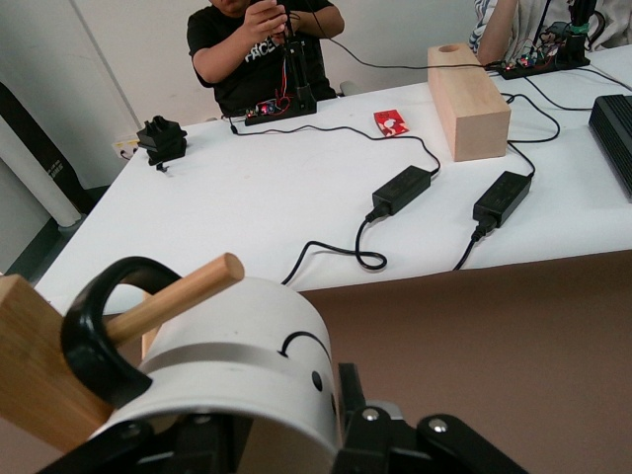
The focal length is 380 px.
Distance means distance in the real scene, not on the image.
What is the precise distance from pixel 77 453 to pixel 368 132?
2.785 ft

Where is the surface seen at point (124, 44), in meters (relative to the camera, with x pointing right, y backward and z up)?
(-0.910, -1.775, 0.921)

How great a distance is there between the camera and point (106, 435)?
0.106 meters

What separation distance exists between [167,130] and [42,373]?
90.9cm

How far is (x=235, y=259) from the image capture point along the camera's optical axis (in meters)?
0.114

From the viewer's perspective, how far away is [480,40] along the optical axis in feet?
4.210

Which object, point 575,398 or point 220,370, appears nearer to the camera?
point 220,370

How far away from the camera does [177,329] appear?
144 mm

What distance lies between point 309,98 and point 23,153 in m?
1.639

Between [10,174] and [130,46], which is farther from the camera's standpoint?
[10,174]

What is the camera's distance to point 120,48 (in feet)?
5.857

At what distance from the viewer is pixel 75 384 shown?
0.449 ft

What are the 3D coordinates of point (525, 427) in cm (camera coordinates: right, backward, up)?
(19.9, -36.5, -17.9)

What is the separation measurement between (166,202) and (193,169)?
0.423 feet

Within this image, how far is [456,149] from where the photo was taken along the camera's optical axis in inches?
27.94

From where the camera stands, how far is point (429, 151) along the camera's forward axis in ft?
2.530

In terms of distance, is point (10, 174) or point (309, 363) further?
point (10, 174)

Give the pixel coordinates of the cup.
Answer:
(236, 369)

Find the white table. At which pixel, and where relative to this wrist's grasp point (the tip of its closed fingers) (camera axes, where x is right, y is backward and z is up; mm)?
(295,206), offset (-33, -550, 127)
